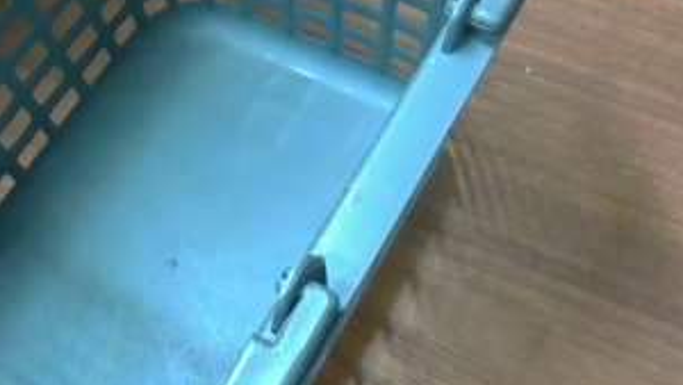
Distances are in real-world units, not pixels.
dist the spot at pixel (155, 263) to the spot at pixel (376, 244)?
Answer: It's about 0.294m.
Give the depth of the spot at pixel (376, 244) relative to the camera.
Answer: It's 0.189m away.
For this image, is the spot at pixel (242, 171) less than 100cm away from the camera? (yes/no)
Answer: yes
